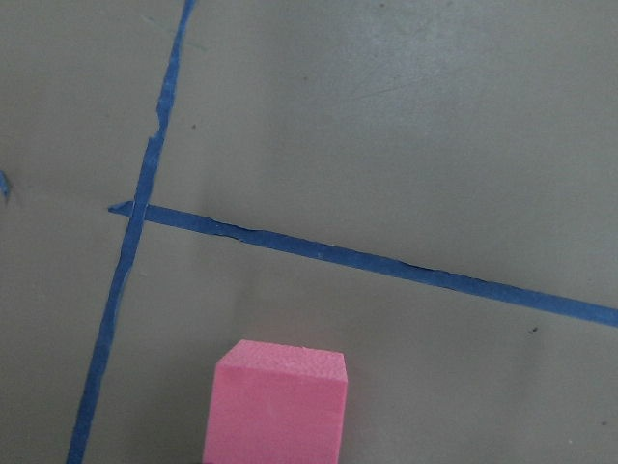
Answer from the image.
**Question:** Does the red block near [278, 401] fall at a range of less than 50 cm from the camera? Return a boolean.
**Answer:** true

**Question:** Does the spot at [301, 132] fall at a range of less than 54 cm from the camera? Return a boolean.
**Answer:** true

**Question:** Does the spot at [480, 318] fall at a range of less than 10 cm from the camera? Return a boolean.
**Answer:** false

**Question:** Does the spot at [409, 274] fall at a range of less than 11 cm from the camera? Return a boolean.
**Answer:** false

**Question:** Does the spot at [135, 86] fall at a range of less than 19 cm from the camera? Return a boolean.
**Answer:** false

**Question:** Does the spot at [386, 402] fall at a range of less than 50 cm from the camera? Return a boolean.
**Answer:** true

